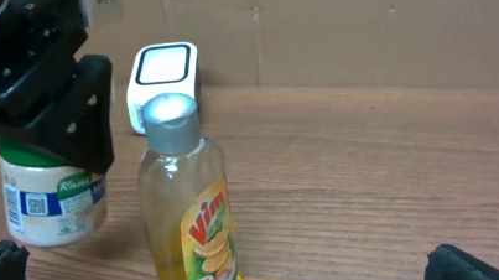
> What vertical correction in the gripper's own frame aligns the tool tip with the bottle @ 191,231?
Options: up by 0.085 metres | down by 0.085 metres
down by 0.085 metres
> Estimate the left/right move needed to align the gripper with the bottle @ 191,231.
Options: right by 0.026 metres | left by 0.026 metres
left by 0.026 metres
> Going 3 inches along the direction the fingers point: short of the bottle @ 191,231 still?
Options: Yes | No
Yes
